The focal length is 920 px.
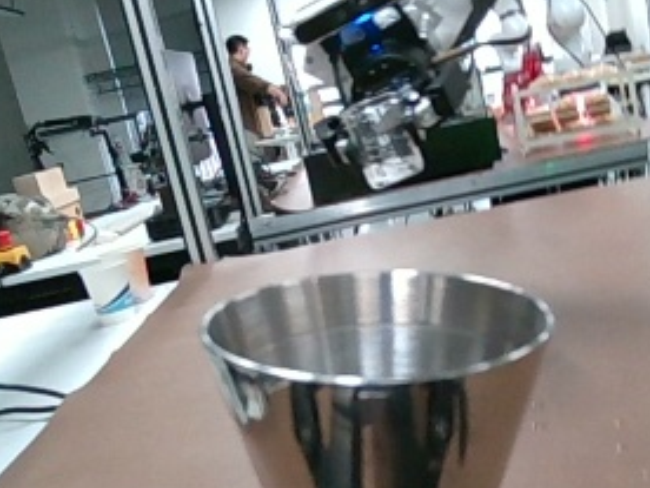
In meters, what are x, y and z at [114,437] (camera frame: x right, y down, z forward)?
(-0.181, 0.170, 0.812)

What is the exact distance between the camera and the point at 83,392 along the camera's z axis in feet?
3.23

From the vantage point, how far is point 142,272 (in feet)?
4.96

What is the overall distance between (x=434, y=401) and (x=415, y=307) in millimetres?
38

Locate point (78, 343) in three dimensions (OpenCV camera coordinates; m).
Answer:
(-0.329, 0.137, 1.282)

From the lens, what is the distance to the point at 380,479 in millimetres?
107

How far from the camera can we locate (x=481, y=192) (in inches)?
86.39

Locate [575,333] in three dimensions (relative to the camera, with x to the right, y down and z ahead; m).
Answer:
(0.225, 0.080, 0.797)

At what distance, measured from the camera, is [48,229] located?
2481 mm

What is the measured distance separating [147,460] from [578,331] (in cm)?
38.6

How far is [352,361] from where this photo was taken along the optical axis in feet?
0.46

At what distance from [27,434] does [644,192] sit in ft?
3.31

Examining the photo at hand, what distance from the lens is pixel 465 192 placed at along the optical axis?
7.142 feet

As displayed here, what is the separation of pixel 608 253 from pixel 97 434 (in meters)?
0.61

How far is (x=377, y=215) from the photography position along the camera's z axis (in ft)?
7.19

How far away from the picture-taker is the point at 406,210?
219.3 centimetres
